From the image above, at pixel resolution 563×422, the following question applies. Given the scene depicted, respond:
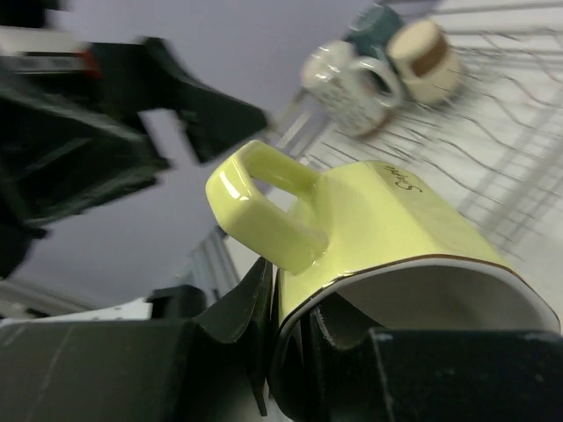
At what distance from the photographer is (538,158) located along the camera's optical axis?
36.5cm

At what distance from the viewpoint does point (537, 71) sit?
41.9cm

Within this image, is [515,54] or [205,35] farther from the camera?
[205,35]

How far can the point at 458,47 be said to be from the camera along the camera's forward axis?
0.531 m

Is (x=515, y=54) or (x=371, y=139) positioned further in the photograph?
(x=371, y=139)

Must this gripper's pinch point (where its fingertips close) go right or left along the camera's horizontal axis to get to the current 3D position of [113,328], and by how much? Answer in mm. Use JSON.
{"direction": "left", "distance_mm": 16}

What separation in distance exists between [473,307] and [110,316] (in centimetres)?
39.7

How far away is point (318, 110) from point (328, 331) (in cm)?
67.1

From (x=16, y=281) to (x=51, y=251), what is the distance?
3.34 inches

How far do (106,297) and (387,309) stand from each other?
2.456 ft

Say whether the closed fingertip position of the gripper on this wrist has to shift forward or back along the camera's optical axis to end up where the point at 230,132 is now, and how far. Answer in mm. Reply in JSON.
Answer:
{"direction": "forward", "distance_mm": 76}

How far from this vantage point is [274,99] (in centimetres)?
65.2

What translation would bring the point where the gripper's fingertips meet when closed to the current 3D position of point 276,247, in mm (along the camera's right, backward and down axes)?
(-2, 49, -9)

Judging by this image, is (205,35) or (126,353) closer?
(126,353)

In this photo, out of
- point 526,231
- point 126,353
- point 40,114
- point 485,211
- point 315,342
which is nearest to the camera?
point 126,353

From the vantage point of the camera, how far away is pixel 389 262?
3.45 inches

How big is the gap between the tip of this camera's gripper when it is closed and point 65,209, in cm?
11.2

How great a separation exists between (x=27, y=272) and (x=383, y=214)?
754 mm

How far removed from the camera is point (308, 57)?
0.636 metres

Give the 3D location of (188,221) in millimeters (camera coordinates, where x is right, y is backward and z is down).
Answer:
(-207, -716, 10)

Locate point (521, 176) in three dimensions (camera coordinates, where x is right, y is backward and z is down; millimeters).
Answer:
(251, -369, -43)

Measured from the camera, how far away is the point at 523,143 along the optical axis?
38.5cm

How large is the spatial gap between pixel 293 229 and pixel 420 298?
0.065 metres

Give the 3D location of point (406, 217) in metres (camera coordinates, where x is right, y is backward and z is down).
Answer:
(0.035, -0.101, 0.000)

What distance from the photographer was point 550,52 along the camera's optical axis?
16.57 inches

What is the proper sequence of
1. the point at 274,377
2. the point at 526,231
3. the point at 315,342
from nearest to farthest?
1. the point at 315,342
2. the point at 274,377
3. the point at 526,231

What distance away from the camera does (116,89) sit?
0.220 m
